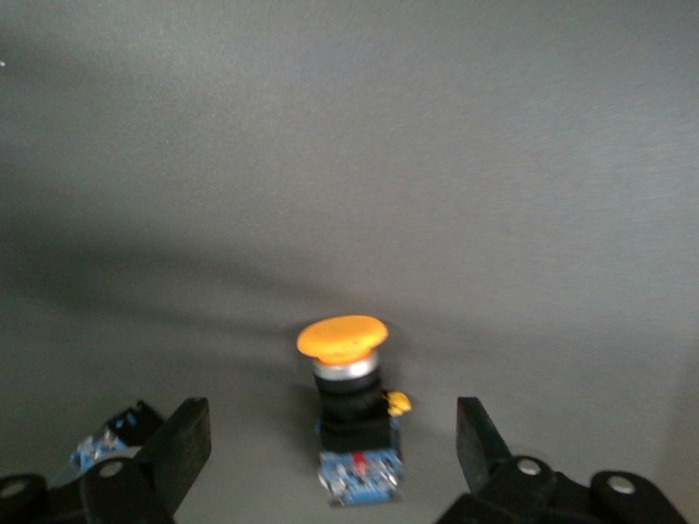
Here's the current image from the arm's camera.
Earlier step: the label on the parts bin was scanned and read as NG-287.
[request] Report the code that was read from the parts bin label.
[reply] NG-287
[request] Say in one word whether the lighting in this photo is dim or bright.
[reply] Dim
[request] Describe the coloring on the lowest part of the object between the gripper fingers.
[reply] It has a patchy blue and white pattern with a small red spot.
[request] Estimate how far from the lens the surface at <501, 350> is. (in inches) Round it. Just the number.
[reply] 8
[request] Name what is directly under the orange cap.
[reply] A silver-colored ring
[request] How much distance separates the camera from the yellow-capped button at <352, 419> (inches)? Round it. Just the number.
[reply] 7
